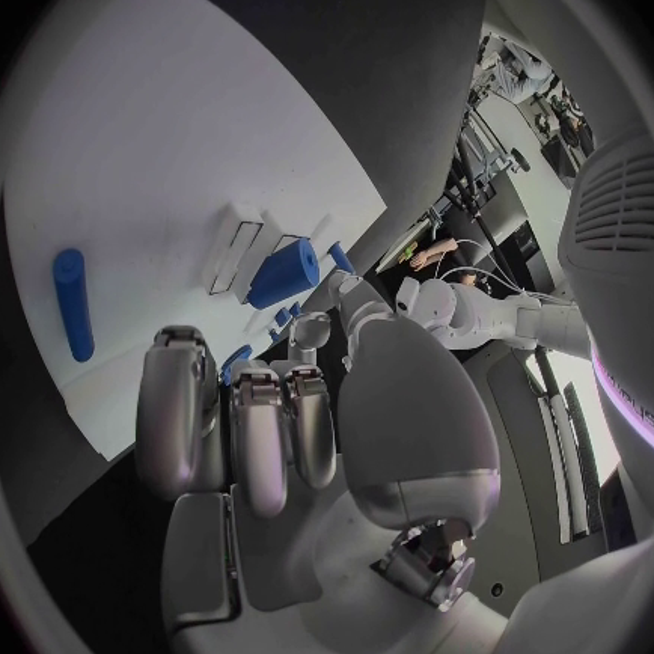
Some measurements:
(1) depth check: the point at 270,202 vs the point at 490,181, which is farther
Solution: the point at 490,181
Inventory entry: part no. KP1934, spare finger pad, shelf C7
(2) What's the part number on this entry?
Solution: The part number is KP1934.
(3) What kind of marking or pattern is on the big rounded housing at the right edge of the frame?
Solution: It has a set of parallel vent-like slots.
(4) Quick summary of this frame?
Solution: A fisheye wrist view shows a robot's metallic fingers by a white table with blue cylindrical parts on it, with another robot arm and a cluttered lab area behind.
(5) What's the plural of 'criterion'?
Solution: Criteria
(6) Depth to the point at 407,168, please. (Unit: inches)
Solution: 9.6 inches
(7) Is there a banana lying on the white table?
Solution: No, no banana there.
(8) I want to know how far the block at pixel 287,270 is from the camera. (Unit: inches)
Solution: 5.8 inches
